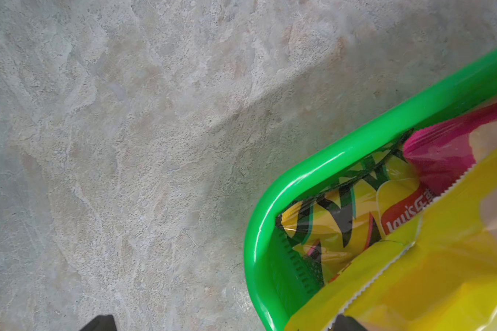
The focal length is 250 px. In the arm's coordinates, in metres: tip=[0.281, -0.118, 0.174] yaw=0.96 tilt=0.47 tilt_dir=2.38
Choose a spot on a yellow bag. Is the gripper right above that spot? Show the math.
Yellow bag: pixel (460, 291)
Spot straight below the gripper: (215, 233)
Offset right in the image ~ 0.096 m
Offset up in the image ~ 0.008 m (as if seen from straight overhead; perspective puts the point's pixel below the landing spot)
Image right, in the arm's axes = (cos(yaw), sin(yaw)) = (cos(0.96), sin(0.96)) = (0.574, 0.819)
Image up, in the arm's axes = (-sin(yaw), cos(yaw)) = (-0.819, 0.574)
Move = offset right * image right + offset up * image up = 0.096 * (0.574, 0.819) + 0.008 * (-0.819, 0.574) = (0.049, 0.083) m
Goal = tip + move = (0.281, -0.118) + (0.049, 0.083) = (0.330, -0.035) m
Length of the move = sqrt(0.049**2 + 0.083**2) = 0.096 m
Lined up (within 0.02 m)? 0.096 >= 0.02, so no
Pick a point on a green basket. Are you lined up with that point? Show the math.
Green basket: pixel (460, 93)
Spot straight below the gripper: (215, 233)
Offset right in the image ~ 0.156 m
Offset up in the image ~ 0.103 m
Image right, in the arm's axes = (cos(yaw), sin(yaw)) = (cos(0.96), sin(0.96)) = (0.574, 0.819)
Image up, in the arm's axes = (-sin(yaw), cos(yaw)) = (-0.819, 0.574)
Move = offset right * image right + offset up * image up = 0.156 * (0.574, 0.819) + 0.103 * (-0.819, 0.574) = (0.005, 0.187) m
Goal = tip + move = (0.281, -0.118) + (0.005, 0.187) = (0.286, 0.069) m
Length of the move = sqrt(0.005**2 + 0.187**2) = 0.187 m
Lined up (within 0.02 m)? 0.187 >= 0.02, so no
